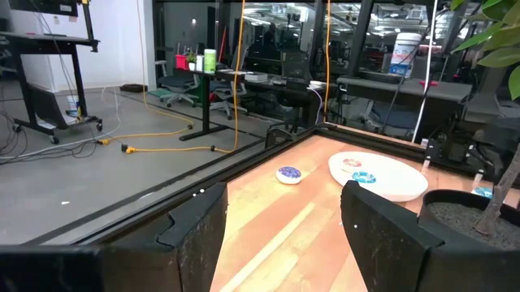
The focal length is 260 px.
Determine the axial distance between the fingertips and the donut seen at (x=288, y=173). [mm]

The donut seen at (x=288, y=173) is 377 millimeters ahead.

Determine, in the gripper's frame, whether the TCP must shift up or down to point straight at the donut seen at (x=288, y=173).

You'd move down.

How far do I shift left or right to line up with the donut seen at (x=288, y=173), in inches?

Around 1.5 inches to the right.

